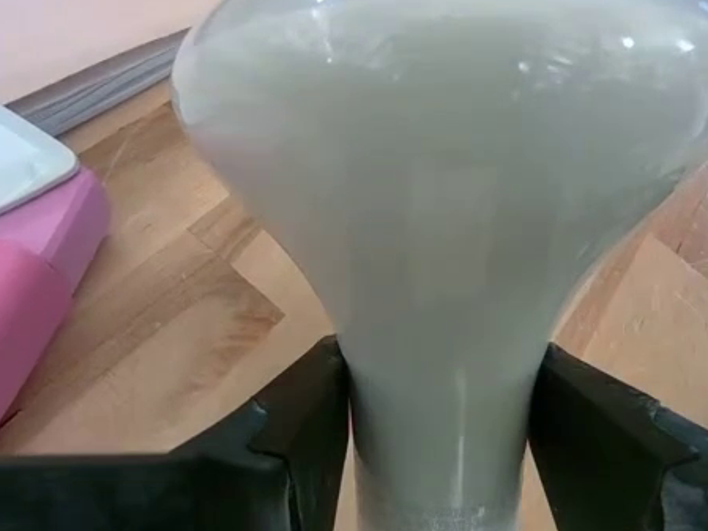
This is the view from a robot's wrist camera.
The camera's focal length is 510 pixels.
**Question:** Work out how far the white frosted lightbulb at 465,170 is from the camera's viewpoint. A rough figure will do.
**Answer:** approx. 6 cm

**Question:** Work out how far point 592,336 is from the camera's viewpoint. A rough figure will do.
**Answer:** approx. 19 cm

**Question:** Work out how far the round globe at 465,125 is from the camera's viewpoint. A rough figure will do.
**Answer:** approx. 6 cm

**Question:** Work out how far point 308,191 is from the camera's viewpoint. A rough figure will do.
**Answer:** approx. 7 cm

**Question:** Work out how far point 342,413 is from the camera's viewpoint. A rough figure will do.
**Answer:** approx. 9 cm

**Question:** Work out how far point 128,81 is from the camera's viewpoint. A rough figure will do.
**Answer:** approx. 18 cm

